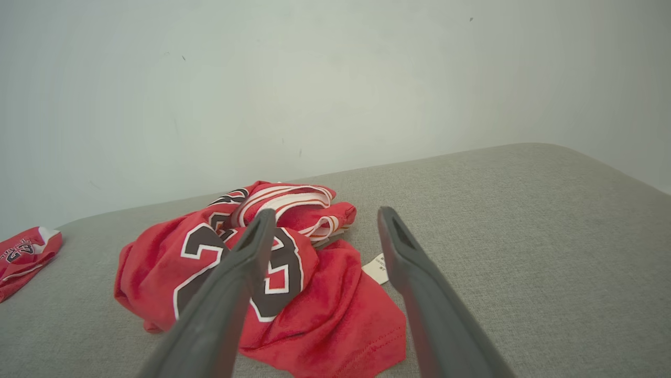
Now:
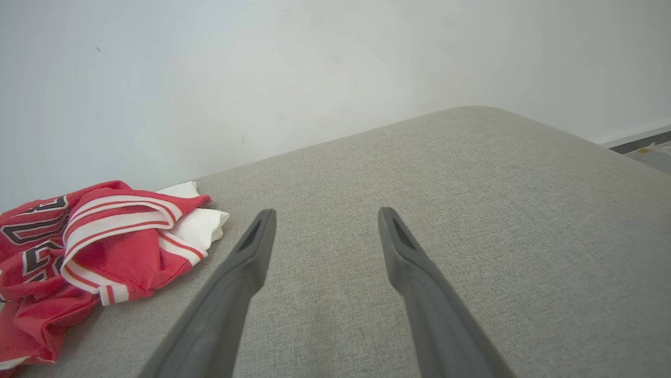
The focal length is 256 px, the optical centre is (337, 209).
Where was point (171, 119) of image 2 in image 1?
[238, 127]
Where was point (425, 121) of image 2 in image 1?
[493, 155]
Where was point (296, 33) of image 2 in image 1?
[367, 56]
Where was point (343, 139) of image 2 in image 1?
[405, 165]
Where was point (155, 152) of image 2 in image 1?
[219, 155]
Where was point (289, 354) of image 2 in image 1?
out of view
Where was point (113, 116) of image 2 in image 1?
[187, 119]
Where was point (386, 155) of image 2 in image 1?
[454, 189]
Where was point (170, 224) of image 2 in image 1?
hidden
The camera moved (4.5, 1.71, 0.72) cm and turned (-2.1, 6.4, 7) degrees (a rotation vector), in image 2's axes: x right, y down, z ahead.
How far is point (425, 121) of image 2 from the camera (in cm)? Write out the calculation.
In image 1: (493, 155)
Lens distortion: small
With the camera's turn undone = (493, 155) rotated by (2.1, -6.4, -7) degrees = (450, 132)
Parallax in x = 450 − 425 = 25 px
Pixels from centre = 450 − 337 = 113 px
Depth = (focal length × move right − pixels from centre × move ahead) ÷ parallax = (256 × 4.5 − 113 × 0.72) ÷ 25 = (1152 − 81.36) ÷ 25 = 1070.64 ÷ 25 = 42.8 cm
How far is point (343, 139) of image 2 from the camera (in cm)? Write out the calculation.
In image 1: (405, 165)
Lens distortion: small
With the camera's turn undone = (405, 165) rotated by (2.1, -6.4, -7) degrees = (369, 150)
Parallax in x = 369 − 343 = 26 px
Pixels from centre = 369 − 337 = 32 px
Depth = (focal length × move right − pixels from centre × move ahead) ÷ parallax = (256 × 4.5 − 32 × 0.72) ÷ 26 = (1152 − 23.04) ÷ 26 = 1128.96 ÷ 26 = 43.4 cm
